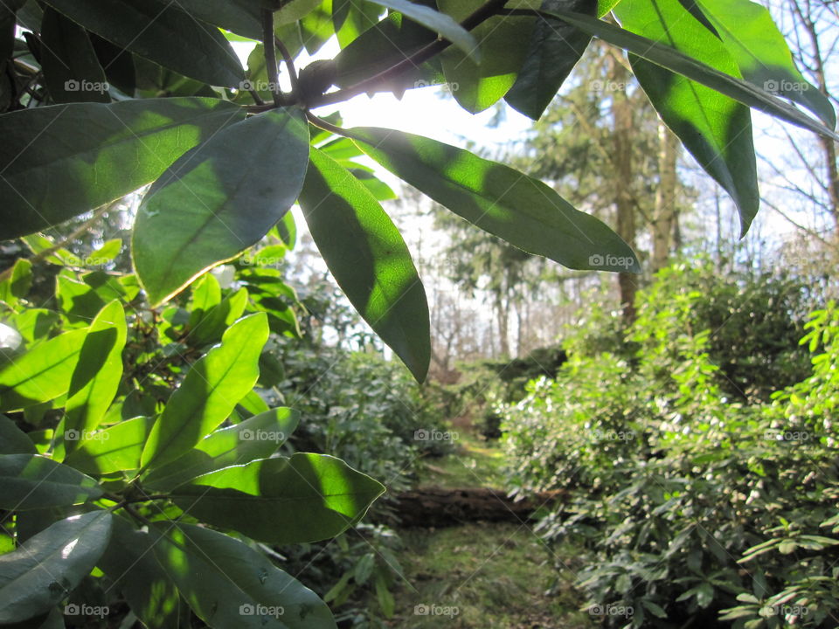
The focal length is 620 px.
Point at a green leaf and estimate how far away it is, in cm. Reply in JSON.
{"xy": [498, 200], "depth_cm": 27.8}
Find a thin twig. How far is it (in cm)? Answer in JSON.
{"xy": [271, 56], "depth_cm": 27.5}
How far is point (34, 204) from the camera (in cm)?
25.8
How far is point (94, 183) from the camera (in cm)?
26.3
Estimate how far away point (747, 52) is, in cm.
28.4
